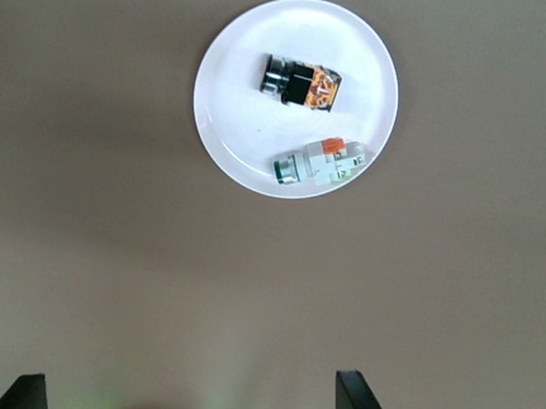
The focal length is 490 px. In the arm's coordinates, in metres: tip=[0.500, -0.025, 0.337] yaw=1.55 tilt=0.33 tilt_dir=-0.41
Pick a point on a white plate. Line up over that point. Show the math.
White plate: pixel (247, 128)
Spot straight below the gripper: (253, 119)
Gap right in the picture ≈ -0.006 m
Gap up in the picture ≈ -0.009 m
Picture right, in the arm's axes = (cos(yaw), sin(yaw)) = (cos(1.55), sin(1.55)) = (0.021, 1.000)
Picture up, in the arm's axes = (-sin(yaw), cos(yaw)) = (-1.000, 0.021)
Move = gap right * picture right + gap up * picture up = -0.006 * (0.021, 1.000) + (-0.009) * (-1.000, 0.021) = (0.009, -0.006) m
New position = tip + move = (0.500, -0.025) + (0.009, -0.006) = (0.509, -0.031) m
Distance to move = sqrt(0.009^2 + (-0.006)^2) = 0.011 m
Lined up already (within 0.02 m)? 0.011 < 0.02, so yes
